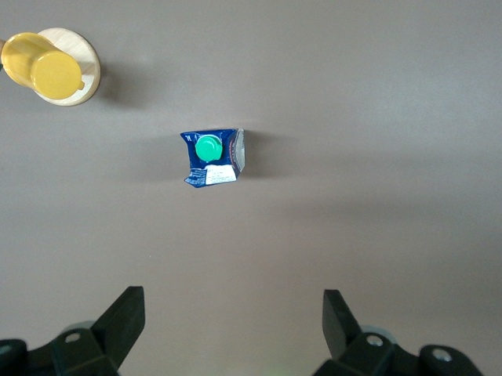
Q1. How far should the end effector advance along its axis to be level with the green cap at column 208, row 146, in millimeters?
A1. 219 mm.

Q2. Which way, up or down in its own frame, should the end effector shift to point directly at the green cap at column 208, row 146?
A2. Up.

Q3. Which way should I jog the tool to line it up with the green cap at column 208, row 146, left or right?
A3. Left.

